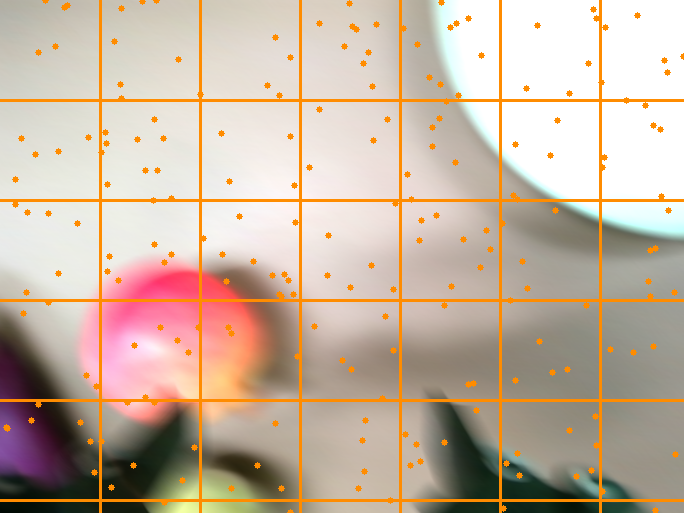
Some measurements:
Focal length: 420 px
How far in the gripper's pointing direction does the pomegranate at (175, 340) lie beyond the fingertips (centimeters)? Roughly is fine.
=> about 3 centimeters
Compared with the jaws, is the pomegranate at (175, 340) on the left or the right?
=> left
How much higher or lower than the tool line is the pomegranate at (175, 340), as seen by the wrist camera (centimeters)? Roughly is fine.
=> up: 2 centimeters
